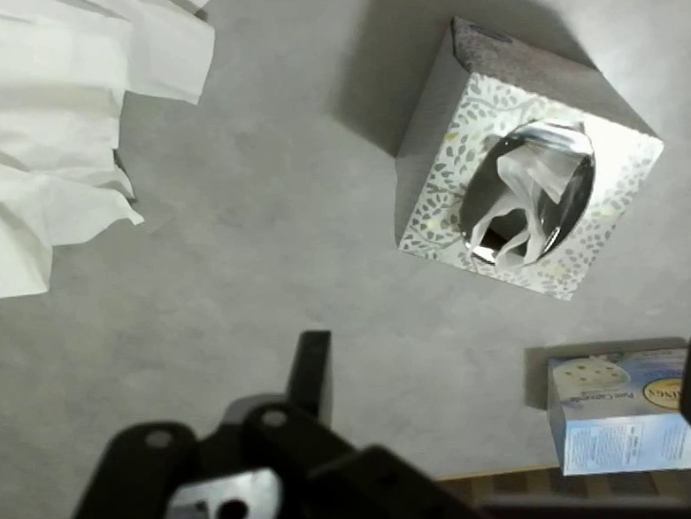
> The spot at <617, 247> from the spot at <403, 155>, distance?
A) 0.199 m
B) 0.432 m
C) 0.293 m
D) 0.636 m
A) 0.199 m
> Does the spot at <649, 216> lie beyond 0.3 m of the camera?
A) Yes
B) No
A) Yes
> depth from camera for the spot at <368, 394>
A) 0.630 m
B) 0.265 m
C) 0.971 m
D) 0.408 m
A) 0.630 m
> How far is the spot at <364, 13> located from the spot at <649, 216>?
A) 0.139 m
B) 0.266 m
B) 0.266 m
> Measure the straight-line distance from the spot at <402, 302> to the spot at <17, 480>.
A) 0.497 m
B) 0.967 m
A) 0.497 m
